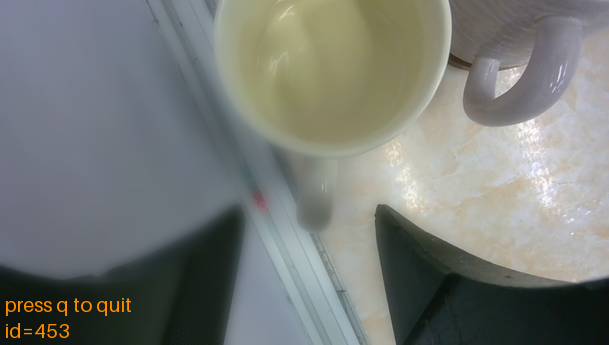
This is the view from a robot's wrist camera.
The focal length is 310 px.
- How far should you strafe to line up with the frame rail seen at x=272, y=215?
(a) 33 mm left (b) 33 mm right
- (a) 33 mm left
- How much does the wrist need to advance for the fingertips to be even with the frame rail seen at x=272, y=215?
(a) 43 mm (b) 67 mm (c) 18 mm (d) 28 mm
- (b) 67 mm
